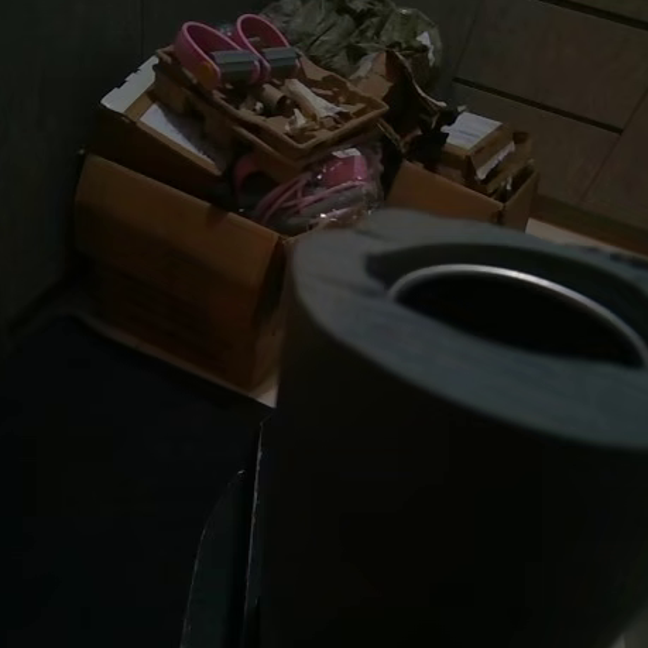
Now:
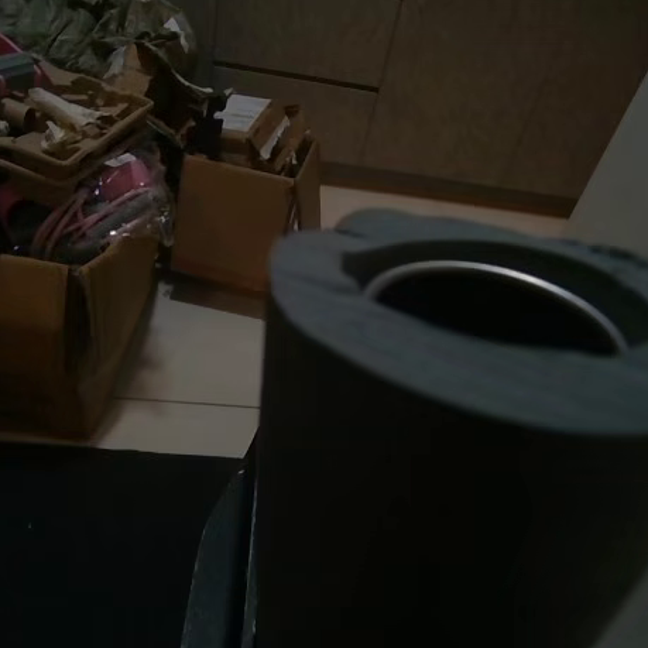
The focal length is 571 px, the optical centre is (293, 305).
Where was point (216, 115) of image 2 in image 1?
[443, 128]
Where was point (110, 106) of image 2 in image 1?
[350, 104]
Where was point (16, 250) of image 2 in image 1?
[241, 212]
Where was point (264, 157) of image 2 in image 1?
[479, 177]
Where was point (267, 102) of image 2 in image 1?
[497, 125]
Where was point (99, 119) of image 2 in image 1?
[338, 114]
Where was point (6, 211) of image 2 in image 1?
[242, 177]
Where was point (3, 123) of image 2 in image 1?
[259, 104]
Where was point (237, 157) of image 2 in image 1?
[453, 172]
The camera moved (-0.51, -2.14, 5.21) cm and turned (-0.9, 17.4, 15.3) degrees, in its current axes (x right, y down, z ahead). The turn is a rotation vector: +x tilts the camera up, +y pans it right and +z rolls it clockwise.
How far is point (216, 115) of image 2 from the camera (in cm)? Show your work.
In image 1: (443, 128)
Lens distortion: small
With the camera's turn undone = (443, 128) rotated by (0.9, -17.4, -15.3) degrees = (217, 112)
Parallax in y = 112 − 115 = -3 px, too small to triangulate
Depth by eye ≈ 102.6 cm
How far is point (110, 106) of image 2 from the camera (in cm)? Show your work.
In image 1: (350, 104)
Lens distortion: small
With the camera's turn undone = (350, 104) rotated by (0.9, -17.4, -15.3) degrees = (117, 103)
Parallax in x = 117 − 110 = 7 px, too small to triangulate
Depth by eye ≈ 89.4 cm
